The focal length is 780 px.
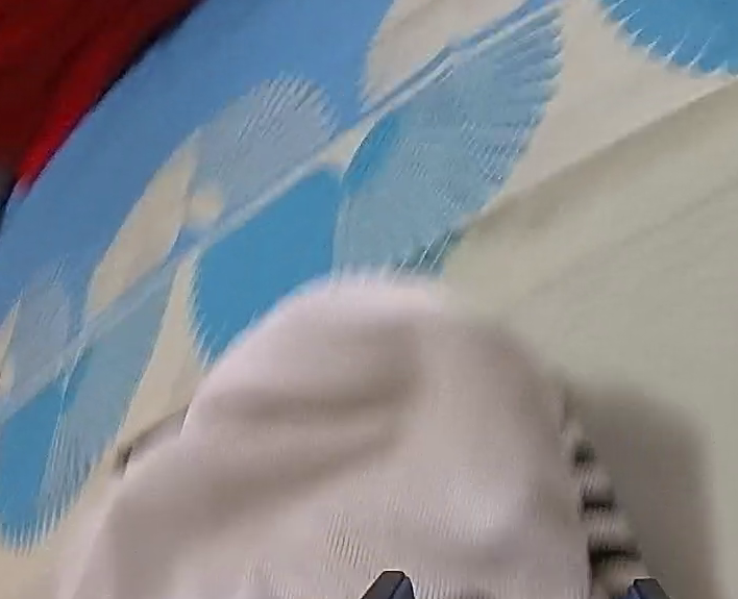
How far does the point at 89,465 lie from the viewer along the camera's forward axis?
1.593ft

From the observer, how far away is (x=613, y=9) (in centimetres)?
34.4

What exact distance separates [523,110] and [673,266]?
0.129 m

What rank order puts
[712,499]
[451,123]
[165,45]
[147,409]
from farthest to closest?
[165,45]
[147,409]
[451,123]
[712,499]

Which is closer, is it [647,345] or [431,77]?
[647,345]

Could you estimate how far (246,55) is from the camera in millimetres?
636

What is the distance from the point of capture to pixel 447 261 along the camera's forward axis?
332 mm

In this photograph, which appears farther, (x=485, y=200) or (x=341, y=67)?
(x=341, y=67)

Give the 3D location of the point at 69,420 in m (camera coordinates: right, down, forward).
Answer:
(-0.222, 0.080, 0.538)

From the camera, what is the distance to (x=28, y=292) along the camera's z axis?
75.0 cm

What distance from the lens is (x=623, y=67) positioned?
318mm

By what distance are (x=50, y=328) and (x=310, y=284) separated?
14.15 inches

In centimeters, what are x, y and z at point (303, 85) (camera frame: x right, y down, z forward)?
(-4.8, -14.7, 52.5)

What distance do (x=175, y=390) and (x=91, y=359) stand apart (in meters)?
0.146

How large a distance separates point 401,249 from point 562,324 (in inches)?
4.24

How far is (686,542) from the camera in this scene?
0.201 m

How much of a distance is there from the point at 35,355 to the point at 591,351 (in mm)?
547

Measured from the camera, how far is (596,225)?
11.17 inches

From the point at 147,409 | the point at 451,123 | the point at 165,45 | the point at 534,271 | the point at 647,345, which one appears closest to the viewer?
the point at 647,345

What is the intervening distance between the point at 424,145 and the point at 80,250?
420mm

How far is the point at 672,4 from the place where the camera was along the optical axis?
31.7cm

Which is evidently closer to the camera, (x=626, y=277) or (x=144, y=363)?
(x=626, y=277)

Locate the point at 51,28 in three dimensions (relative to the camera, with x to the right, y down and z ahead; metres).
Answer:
(-0.374, -0.316, 0.809)
